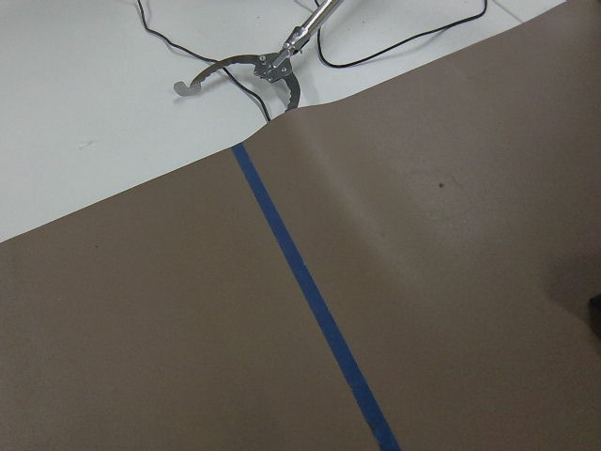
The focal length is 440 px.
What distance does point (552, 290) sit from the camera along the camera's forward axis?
0.27 metres

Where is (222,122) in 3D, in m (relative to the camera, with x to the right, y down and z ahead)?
(-0.095, -0.126, 0.524)

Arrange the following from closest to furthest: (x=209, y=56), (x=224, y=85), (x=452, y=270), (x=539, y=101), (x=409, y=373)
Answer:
(x=409, y=373), (x=452, y=270), (x=539, y=101), (x=224, y=85), (x=209, y=56)

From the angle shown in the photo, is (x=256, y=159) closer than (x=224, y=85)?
Yes

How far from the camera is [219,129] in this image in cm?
51.9

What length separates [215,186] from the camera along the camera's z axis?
34.4cm

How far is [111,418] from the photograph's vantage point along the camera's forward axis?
0.26 metres

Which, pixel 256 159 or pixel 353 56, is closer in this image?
pixel 256 159

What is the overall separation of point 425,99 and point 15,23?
68.3 centimetres

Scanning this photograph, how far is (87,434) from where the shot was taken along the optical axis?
26.1 centimetres

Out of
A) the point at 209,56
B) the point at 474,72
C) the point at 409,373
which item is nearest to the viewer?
the point at 409,373

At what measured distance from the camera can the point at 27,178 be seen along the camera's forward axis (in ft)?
1.69

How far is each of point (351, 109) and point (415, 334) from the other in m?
0.20

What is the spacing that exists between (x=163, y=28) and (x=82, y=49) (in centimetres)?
12.2

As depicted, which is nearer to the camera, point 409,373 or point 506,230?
point 409,373

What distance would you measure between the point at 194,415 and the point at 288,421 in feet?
0.18

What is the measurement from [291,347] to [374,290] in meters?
0.06

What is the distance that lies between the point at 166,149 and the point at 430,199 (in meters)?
0.33

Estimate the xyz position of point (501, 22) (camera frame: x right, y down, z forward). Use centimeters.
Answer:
(25.9, -26.5, 56.1)

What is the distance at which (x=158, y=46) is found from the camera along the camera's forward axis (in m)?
0.62

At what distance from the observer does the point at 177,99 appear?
554mm

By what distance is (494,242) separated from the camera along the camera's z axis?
11.45 inches

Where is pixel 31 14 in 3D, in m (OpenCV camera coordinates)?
(-0.433, -0.343, 0.696)
